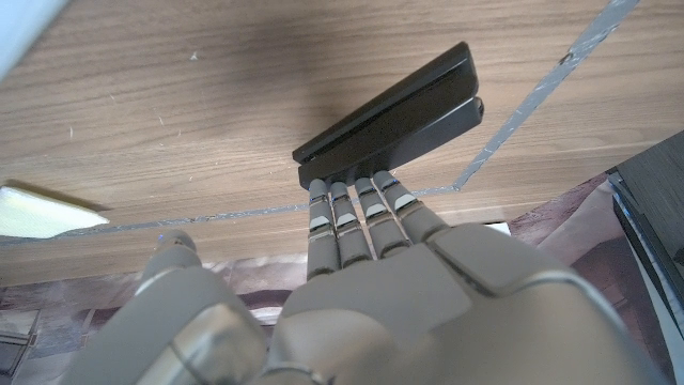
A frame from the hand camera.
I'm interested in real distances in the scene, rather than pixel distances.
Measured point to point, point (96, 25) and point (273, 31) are 64 mm apart.
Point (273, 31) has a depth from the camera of 96 mm.
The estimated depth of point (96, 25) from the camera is 89 mm.
